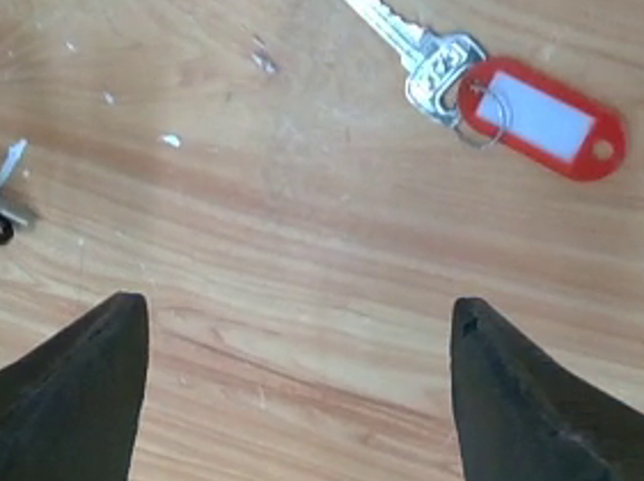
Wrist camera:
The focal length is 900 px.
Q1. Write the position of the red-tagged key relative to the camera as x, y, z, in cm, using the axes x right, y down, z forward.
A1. [4.9, -2.7, 24.8]

